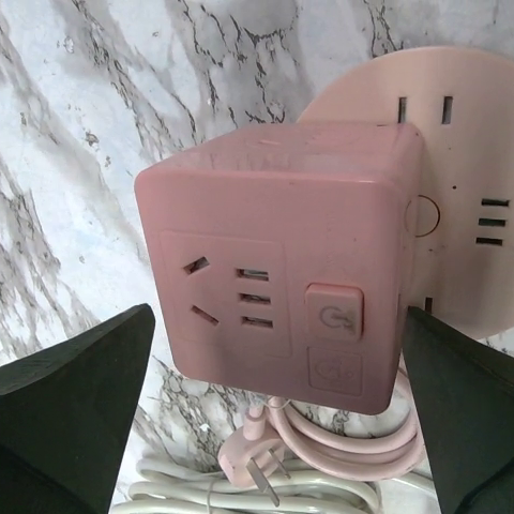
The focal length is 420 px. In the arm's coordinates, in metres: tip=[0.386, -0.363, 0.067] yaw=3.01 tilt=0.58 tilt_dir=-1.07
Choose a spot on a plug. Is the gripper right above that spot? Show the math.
Plug: pixel (253, 452)
Spot straight below the gripper: (276, 315)
Gap right in the picture ≈ -0.028 m
Gap up in the picture ≈ -0.105 m
Picture right, in the arm's axes = (cos(yaw), sin(yaw)) = (cos(3.01), sin(3.01)) = (-0.991, 0.131)
Picture up, in the arm's axes = (-sin(yaw), cos(yaw)) = (-0.131, -0.991)
Move = gap right × picture right + gap up × picture up = -0.028 × (-0.991, 0.131) + (-0.105) × (-0.131, -0.991) = (0.042, 0.100) m
Target = tip + move = (0.386, -0.363) + (0.042, 0.100) = (0.428, -0.263) m
Length of the move = √(0.042² + 0.100²) = 0.108 m
Lined up (within 0.02 m)? 0.108 ≥ 0.02, so no
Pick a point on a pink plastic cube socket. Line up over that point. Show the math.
Pink plastic cube socket: pixel (278, 235)
Spot straight below the gripper: (276, 315)
Gap right in the picture ≈ 0.019 m
Gap up in the picture ≈ 0.047 m
Picture right, in the arm's axes = (cos(yaw), sin(yaw)) = (cos(3.01), sin(3.01)) = (-0.991, 0.131)
Picture up, in the arm's axes = (-sin(yaw), cos(yaw)) = (-0.131, -0.991)
Move = gap right × picture right + gap up × picture up = 0.019 × (-0.991, 0.131) + 0.047 × (-0.131, -0.991) = (-0.025, -0.044) m
Target = tip + move = (0.386, -0.363) + (-0.025, -0.044) = (0.361, -0.407) m
Length of the move = √((-0.025)² + (-0.044)²) = 0.051 m
Lined up before the move (within 0.02 m)? 0.051 ≥ 0.02, so no
